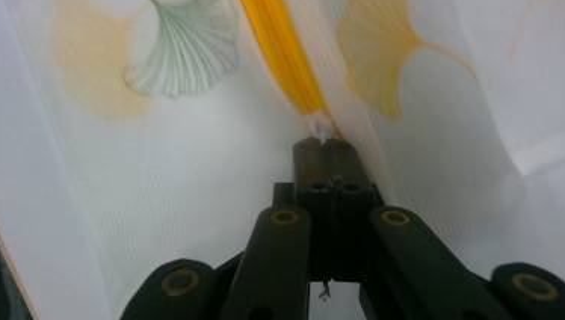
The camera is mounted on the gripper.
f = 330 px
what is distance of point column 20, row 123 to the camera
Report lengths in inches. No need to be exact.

Estimated at 5 inches.

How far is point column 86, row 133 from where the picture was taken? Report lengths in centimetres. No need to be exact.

12 centimetres, roughly.

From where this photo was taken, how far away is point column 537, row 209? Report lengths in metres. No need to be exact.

0.13 metres.

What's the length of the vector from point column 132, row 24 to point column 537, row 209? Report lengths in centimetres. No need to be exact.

Around 17 centimetres, point to point.

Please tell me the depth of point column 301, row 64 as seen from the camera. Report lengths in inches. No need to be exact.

Approximately 5 inches.

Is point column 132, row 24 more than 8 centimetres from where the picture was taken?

Yes

